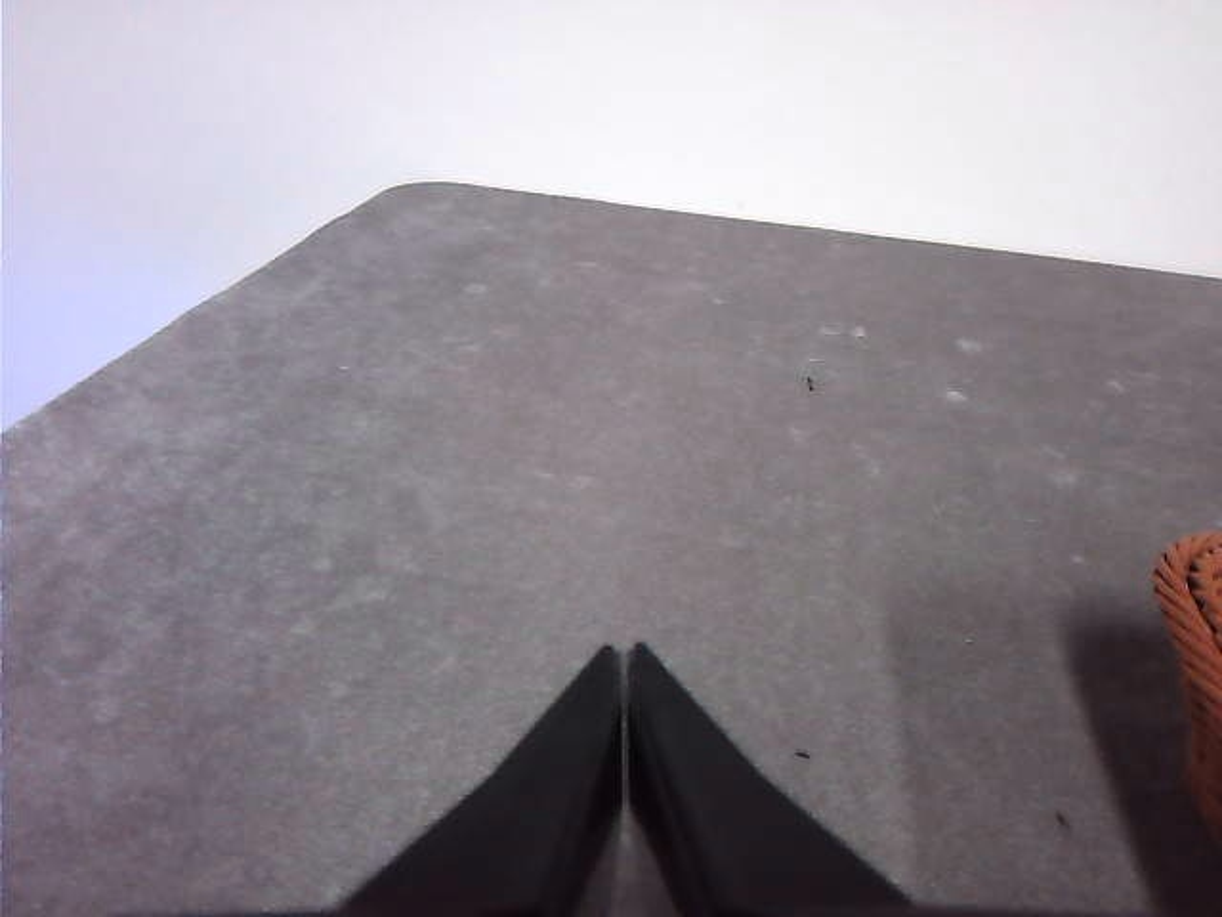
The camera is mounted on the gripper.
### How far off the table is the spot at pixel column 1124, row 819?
Roughly 0.0 centimeters.

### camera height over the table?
Roughly 21.4 centimeters.

